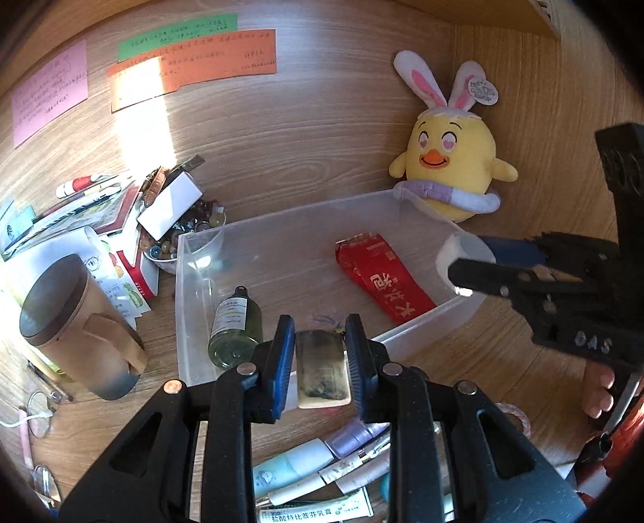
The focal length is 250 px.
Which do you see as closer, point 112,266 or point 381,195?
point 112,266

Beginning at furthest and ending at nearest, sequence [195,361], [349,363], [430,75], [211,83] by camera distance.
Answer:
[430,75], [211,83], [195,361], [349,363]

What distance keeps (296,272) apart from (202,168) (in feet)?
0.592

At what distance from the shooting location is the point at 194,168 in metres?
0.269

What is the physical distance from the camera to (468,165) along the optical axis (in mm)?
271

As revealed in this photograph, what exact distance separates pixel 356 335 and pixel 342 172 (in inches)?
12.72

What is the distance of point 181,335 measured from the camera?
0.127 m

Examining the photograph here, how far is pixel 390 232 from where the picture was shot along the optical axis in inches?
12.27

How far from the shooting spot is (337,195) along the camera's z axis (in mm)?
394

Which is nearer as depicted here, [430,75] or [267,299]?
[267,299]

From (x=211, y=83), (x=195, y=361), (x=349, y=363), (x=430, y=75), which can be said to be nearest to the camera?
(x=349, y=363)

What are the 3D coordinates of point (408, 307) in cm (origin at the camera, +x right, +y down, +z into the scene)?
(8.5, 4.6, 22.8)

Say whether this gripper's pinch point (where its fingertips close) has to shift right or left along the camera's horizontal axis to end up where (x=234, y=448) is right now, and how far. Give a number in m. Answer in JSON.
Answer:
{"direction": "left", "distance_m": 0.021}

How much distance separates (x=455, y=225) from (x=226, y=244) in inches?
8.95

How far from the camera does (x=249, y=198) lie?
329 millimetres

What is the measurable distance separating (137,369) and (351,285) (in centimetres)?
21.9

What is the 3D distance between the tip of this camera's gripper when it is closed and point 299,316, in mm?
105

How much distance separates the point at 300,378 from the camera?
0.101 meters

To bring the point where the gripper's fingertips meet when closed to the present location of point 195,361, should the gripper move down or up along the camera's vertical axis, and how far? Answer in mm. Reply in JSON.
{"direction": "down", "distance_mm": 28}

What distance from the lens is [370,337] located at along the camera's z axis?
0.697 feet

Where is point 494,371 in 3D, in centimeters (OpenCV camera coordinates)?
(16.4, 10.6, 17.4)

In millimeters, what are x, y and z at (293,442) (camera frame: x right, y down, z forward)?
(-21, 134, 145)

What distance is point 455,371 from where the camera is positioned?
0.596 ft

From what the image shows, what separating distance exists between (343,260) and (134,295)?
9.23 inches

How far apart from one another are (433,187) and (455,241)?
0.179m

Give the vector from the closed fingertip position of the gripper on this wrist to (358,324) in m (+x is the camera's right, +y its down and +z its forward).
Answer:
(0.017, -0.006, -0.025)

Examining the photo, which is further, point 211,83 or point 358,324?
point 211,83
